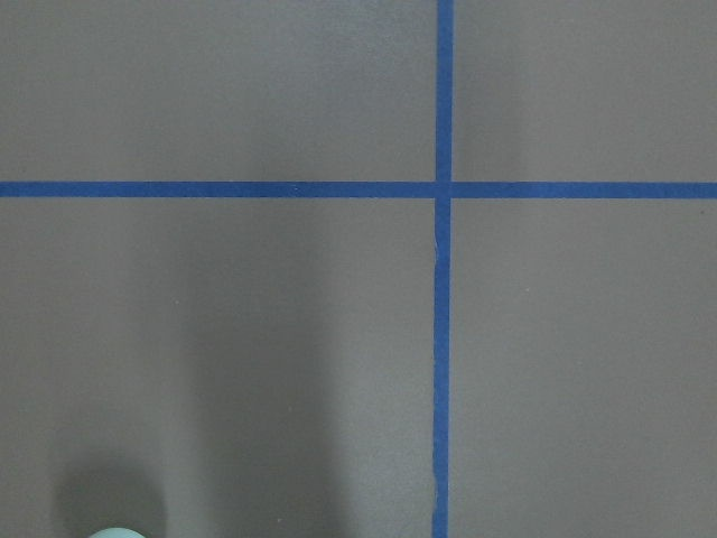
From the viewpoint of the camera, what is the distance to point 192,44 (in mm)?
326

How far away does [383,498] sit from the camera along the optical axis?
33.5cm

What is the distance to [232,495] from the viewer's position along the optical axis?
1.109 ft

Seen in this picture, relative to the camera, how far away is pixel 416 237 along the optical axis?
327 mm

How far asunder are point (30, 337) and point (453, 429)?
281 mm

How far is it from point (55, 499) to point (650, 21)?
489 millimetres

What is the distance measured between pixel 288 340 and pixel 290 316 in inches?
0.60

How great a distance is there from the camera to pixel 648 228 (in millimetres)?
323

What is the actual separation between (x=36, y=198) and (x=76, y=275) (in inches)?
2.18

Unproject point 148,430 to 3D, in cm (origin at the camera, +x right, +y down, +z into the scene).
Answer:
(-13.8, 10.7, 33.8)

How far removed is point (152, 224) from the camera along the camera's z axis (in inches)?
13.06

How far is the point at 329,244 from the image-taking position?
1.080 feet

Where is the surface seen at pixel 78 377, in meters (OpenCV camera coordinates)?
(-0.183, 0.072, 0.338)

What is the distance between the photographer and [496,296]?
0.328 meters

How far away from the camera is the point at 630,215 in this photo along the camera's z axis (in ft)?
1.059

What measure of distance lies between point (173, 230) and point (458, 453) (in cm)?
23.3

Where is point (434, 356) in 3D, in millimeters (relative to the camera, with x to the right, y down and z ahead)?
(48, 57, 330)

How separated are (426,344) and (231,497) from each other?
162mm
